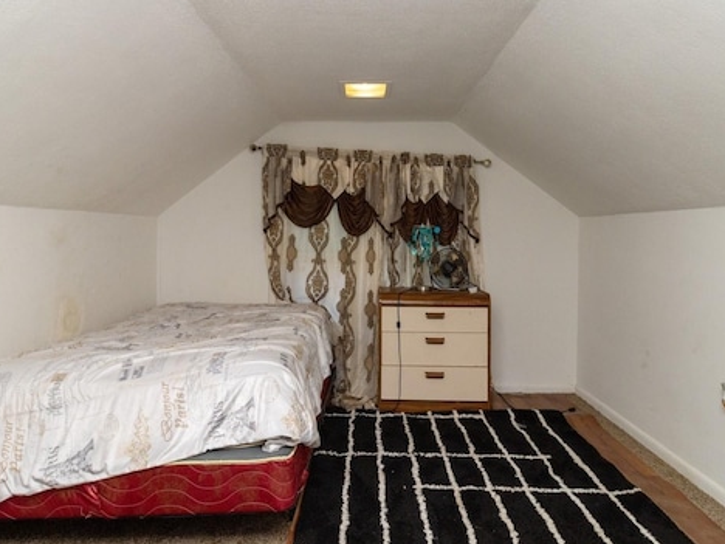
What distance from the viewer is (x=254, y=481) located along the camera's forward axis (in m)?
1.83

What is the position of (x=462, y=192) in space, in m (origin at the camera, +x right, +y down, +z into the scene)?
(0.73, -0.58, 3.66)

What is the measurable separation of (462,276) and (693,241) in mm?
1500

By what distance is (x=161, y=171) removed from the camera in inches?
118

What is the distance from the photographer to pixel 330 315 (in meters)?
3.72

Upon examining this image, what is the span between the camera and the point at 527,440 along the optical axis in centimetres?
283

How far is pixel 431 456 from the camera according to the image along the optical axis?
2.64 metres

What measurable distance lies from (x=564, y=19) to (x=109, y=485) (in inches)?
92.4

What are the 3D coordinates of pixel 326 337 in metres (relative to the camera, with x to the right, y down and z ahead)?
(-0.23, 0.40, 3.12)

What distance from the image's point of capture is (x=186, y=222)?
378cm

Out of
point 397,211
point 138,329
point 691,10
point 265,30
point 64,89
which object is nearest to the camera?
point 691,10

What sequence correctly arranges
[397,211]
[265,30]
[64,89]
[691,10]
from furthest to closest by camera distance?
[397,211] > [265,30] > [64,89] > [691,10]

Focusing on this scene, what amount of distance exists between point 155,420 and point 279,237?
202cm

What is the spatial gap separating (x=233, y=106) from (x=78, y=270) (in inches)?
49.0

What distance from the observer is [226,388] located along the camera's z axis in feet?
6.11

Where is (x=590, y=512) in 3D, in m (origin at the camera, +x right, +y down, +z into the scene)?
(0.93, 0.97, 2.12)

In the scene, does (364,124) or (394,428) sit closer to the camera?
(394,428)

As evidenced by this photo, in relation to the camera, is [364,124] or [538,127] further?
[364,124]

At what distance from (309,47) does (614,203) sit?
2.02m

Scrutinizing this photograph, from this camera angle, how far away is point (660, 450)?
269 cm

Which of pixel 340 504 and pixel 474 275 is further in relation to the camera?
pixel 474 275

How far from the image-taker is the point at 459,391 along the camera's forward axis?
11.0 feet

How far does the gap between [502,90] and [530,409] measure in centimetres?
201
